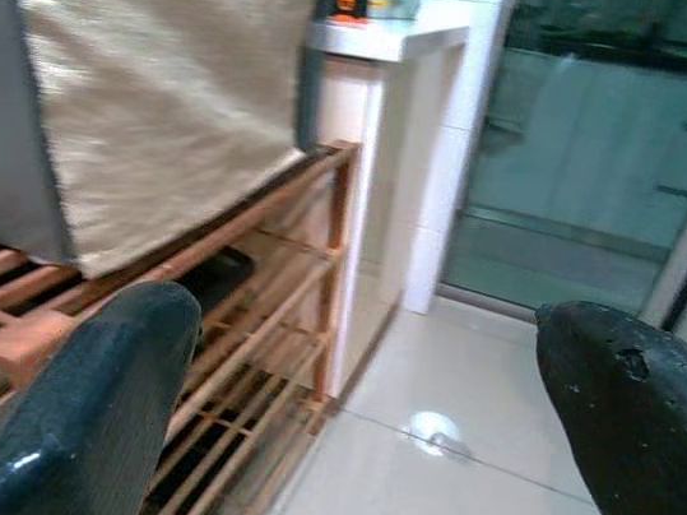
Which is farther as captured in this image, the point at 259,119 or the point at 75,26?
the point at 259,119

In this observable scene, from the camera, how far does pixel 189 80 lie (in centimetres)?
39.0

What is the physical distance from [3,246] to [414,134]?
70.3 centimetres

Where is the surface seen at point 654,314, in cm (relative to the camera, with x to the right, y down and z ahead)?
(75.6, 13.8, 126.7)

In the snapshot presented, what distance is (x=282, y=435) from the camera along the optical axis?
0.935 m

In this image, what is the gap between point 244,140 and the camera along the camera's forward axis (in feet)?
1.569

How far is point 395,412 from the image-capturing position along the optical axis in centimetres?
106.8

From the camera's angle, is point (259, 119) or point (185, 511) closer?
point (259, 119)

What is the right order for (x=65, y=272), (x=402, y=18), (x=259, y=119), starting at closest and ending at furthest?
(x=65, y=272) < (x=259, y=119) < (x=402, y=18)

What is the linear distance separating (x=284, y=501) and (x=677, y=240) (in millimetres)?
1035

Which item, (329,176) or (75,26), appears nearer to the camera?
(75,26)

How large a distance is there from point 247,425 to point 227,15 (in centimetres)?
67.5

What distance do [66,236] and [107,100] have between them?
0.101 meters

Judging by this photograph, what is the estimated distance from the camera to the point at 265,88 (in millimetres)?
489

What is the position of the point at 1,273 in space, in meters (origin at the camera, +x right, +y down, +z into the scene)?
(-0.271, 0.013, 0.398)

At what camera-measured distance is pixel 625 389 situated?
75mm

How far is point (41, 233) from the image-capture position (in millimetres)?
371

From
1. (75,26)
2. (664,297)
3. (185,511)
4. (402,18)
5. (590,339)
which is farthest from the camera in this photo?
(664,297)

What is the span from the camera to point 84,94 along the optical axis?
12.50 inches

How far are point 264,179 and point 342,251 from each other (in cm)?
33.8

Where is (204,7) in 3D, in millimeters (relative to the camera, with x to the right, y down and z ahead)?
(-102, -185, 378)

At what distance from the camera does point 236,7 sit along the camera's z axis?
409 mm

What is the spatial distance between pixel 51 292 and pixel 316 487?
67.4 centimetres
